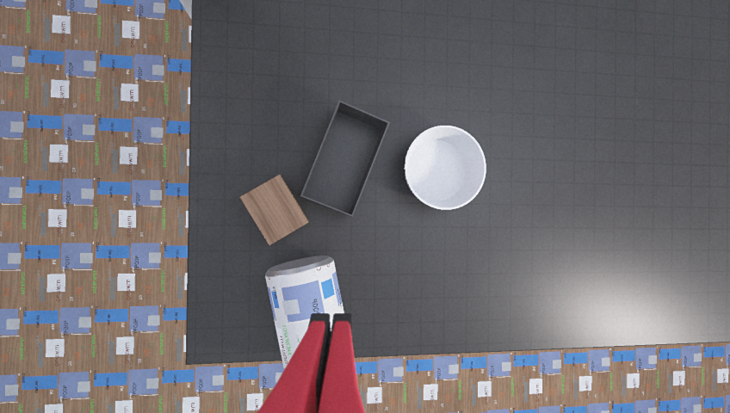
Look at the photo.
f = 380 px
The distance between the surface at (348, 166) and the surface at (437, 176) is 11.1 cm.
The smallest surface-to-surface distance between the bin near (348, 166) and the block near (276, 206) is 0.7 cm.
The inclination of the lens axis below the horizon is 82°.
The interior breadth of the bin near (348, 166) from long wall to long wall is 5.8 cm.
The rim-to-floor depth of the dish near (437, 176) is 3.3 cm.
